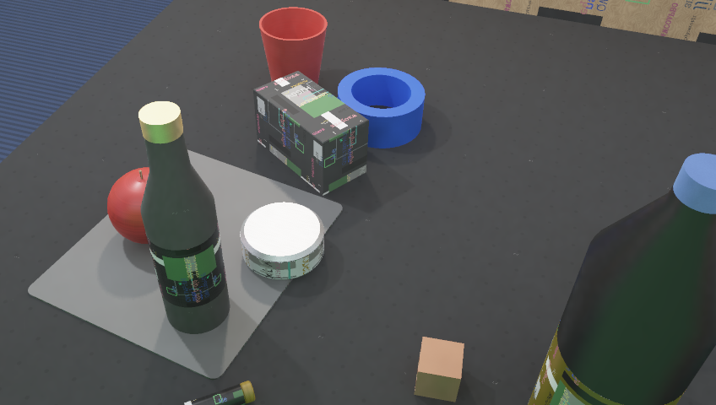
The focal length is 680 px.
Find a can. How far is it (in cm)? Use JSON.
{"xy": [282, 240], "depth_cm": 68.2}
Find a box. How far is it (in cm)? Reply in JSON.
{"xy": [311, 131], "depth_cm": 74.8}
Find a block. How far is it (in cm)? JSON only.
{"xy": [439, 369], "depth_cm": 58.0}
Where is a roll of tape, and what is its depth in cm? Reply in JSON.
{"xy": [386, 94], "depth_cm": 91.0}
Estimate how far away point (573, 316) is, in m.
0.430
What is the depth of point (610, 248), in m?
0.396
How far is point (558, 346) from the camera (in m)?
0.458
